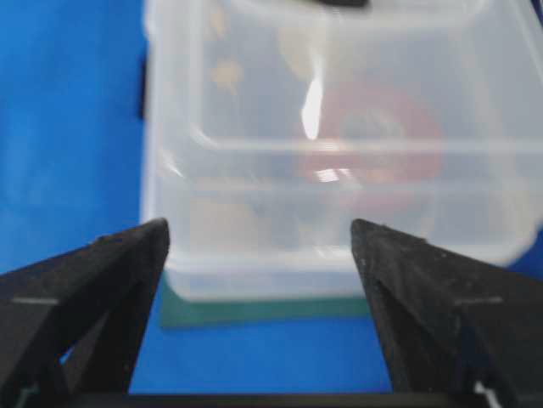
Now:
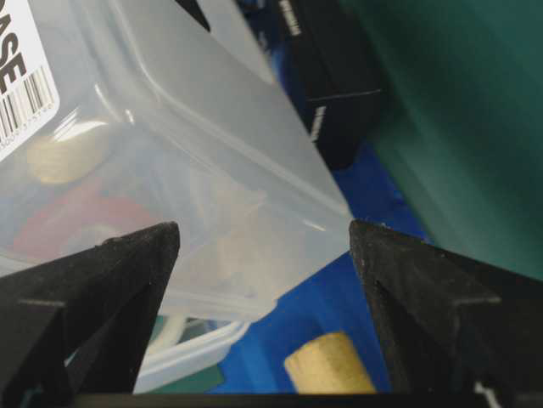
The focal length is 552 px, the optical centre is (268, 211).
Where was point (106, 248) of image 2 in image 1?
on the gripper
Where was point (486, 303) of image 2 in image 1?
on the gripper
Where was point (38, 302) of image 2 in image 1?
on the gripper
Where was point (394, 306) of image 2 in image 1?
on the gripper
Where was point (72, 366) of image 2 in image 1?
on the gripper
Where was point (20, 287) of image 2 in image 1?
on the gripper
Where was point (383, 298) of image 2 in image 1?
on the gripper
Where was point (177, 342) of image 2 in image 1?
hidden
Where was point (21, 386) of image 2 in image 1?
on the gripper
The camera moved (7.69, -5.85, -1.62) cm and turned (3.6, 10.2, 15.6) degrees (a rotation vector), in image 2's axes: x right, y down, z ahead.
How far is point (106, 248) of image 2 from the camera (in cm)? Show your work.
Same point in image 1: it moves with the camera, so can't triangulate
Depth ≈ 12.2 cm
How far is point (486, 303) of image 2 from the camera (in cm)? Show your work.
Same point in image 1: it moves with the camera, so can't triangulate
Depth ≈ 8.7 cm
